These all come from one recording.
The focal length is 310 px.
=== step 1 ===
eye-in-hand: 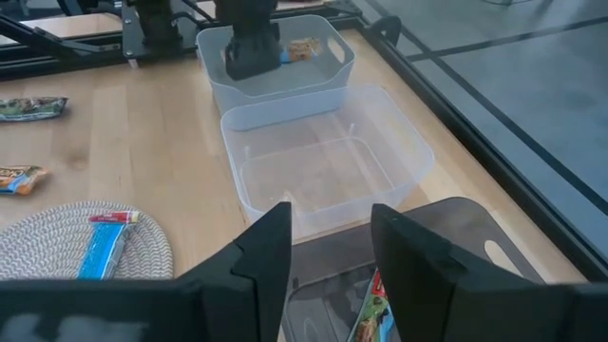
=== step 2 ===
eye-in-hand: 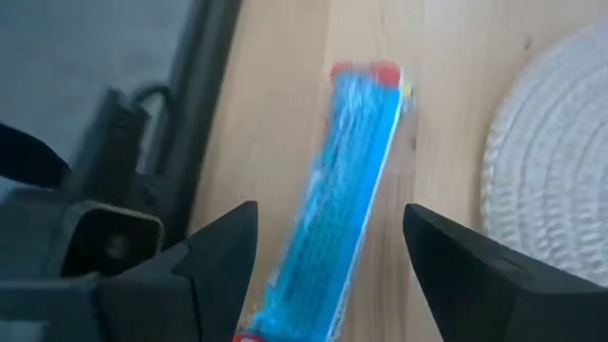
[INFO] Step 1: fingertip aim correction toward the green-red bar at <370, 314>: right: 4.6cm / down: 14.8cm
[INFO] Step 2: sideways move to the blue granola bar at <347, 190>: right: 0.4cm
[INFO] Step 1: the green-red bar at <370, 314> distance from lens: 25.9cm
